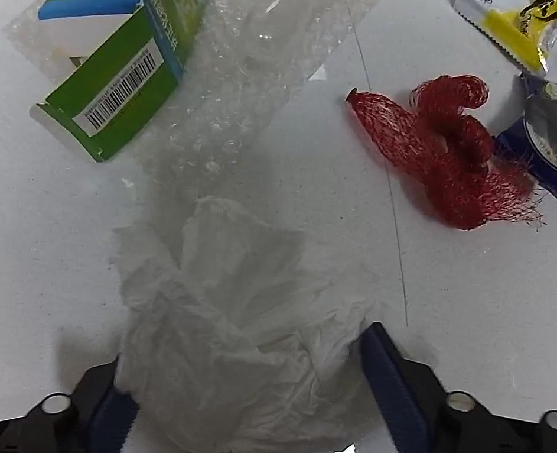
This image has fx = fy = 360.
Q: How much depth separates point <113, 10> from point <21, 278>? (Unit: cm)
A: 2 cm
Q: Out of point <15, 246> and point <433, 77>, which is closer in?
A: Point <15, 246>
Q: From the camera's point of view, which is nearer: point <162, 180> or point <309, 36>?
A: Point <162, 180>
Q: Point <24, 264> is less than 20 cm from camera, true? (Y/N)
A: Y
